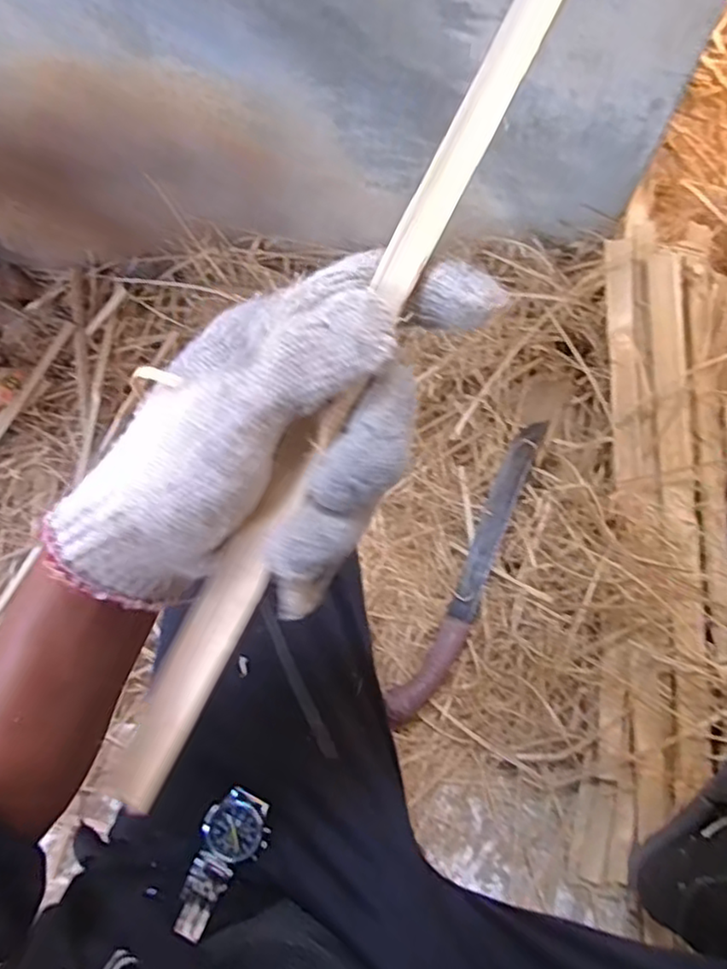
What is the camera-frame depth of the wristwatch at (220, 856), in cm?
42.5
